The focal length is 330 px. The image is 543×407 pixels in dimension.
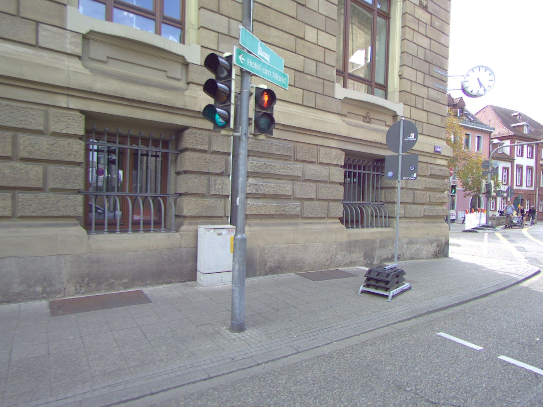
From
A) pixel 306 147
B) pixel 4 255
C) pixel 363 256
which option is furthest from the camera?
pixel 363 256

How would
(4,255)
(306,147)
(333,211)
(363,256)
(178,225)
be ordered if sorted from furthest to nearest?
(363,256), (333,211), (306,147), (178,225), (4,255)

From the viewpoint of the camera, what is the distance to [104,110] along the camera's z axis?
5.13m

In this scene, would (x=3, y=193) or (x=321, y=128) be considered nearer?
(x=3, y=193)

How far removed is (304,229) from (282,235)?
58 cm

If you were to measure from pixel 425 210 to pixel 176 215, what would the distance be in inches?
286

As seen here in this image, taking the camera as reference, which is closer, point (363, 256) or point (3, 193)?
point (3, 193)

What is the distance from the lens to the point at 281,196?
6.94 metres

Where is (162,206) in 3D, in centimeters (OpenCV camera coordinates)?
(-211, 5, 642)

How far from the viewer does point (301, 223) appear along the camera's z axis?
283 inches

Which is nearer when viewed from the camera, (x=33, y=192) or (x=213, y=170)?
(x=33, y=192)

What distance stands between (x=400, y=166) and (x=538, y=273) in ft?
17.1

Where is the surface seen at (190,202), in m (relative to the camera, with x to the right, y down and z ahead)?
(-1.46, -0.02, 5.95)

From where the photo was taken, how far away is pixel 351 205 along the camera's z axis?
1024cm

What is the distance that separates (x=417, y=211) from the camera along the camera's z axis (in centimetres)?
977

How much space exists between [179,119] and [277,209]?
2.48 meters

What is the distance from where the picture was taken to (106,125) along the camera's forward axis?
5619 millimetres

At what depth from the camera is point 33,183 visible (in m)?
4.59

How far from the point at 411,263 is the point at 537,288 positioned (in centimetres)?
248

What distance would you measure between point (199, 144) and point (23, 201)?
277 centimetres

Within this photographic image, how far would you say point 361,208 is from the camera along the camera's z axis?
849 cm

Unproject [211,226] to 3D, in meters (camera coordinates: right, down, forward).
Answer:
(-1.03, 0.39, 5.75)

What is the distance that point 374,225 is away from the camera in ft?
28.7
